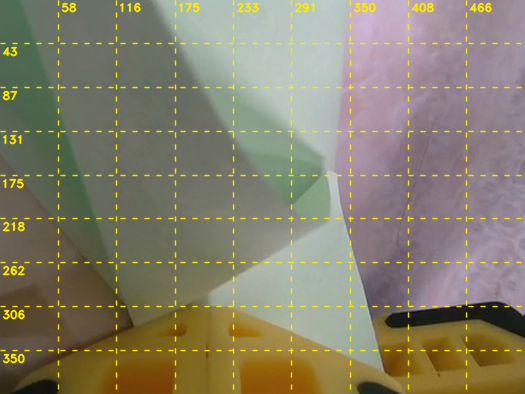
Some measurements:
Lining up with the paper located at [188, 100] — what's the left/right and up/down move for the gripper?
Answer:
Left 0.3 cm, up 5.0 cm
